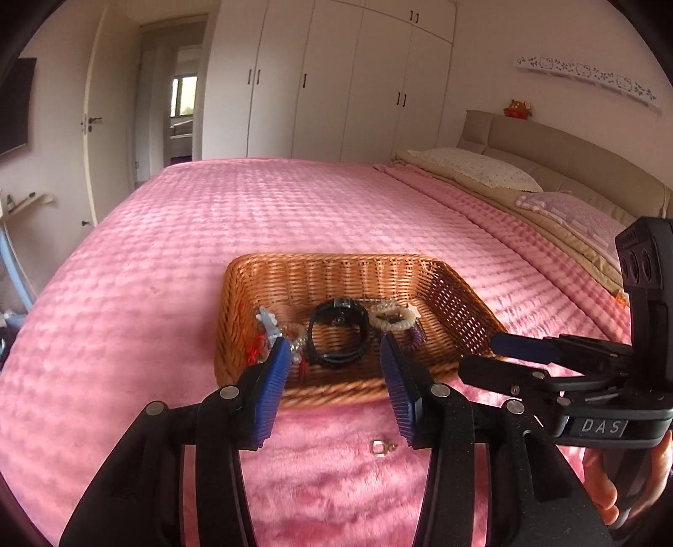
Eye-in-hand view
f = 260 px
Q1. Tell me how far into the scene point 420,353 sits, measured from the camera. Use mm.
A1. I'd say 270 mm.

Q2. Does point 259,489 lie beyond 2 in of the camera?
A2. Yes

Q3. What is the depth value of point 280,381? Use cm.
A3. Close to 10.2 cm.

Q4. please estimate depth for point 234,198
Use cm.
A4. I'd say 61.5 cm.

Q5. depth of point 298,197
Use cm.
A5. Point 298,197 sits about 67.9 cm away.

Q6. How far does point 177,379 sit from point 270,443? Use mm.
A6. Close to 107 mm.

